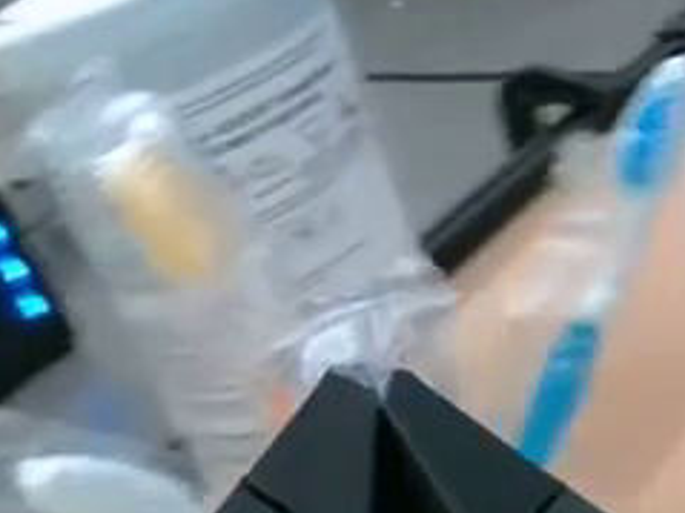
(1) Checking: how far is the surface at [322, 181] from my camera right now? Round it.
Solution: 0.30 m
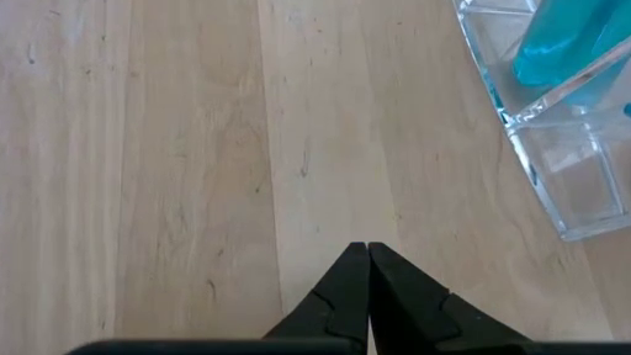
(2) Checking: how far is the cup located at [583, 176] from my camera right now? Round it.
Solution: 0.19 m
